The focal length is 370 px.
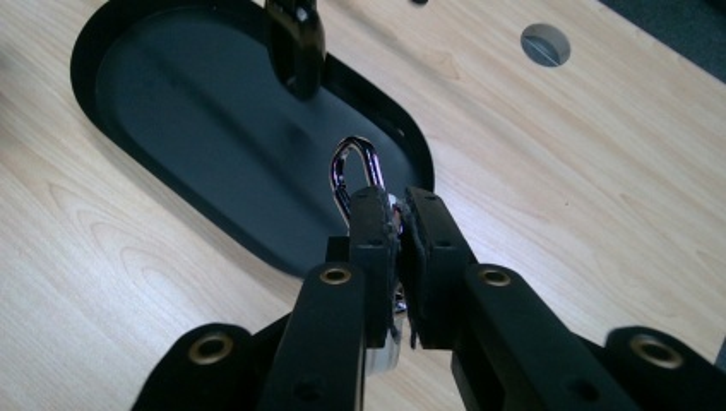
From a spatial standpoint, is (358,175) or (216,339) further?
(358,175)

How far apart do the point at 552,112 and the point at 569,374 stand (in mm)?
335

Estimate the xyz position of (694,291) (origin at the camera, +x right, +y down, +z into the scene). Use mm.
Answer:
(273, 70, 302)

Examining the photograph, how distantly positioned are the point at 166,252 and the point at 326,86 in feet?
0.587

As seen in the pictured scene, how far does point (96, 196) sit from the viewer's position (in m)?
0.273

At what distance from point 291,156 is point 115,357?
18.4cm

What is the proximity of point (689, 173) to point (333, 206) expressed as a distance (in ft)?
1.054

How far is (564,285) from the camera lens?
0.292 metres

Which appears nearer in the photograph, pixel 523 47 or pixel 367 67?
pixel 367 67

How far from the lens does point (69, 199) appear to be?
10.64 inches

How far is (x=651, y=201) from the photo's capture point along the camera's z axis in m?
0.320

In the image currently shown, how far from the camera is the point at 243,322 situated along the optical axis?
0.260m

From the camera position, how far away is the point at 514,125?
1.069ft

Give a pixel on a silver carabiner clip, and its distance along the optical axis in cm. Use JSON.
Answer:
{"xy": [355, 177], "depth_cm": 29.4}

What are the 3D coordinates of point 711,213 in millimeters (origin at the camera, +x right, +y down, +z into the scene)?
(307, 6, 323)

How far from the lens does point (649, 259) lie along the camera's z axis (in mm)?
306

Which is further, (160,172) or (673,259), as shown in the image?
(673,259)

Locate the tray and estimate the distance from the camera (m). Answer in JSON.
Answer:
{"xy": [189, 120], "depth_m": 0.293}

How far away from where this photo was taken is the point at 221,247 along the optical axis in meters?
0.272
